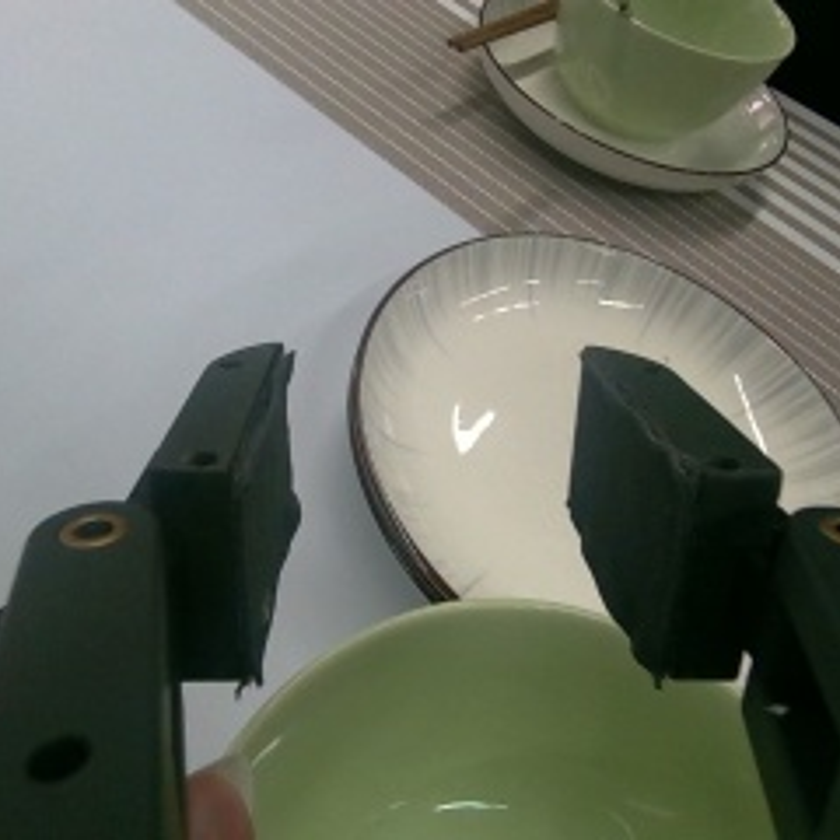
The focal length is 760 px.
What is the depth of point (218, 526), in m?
0.077
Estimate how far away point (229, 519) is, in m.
0.077
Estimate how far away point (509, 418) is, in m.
0.273
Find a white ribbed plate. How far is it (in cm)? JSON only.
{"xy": [484, 323], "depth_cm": 28.6}
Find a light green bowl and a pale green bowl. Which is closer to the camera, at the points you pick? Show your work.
Light green bowl: pixel (481, 726), depth ≈ 15.4 cm
Pale green bowl: pixel (659, 61), depth ≈ 35.6 cm
Depths: 15.4 < 35.6
Closer: light green bowl
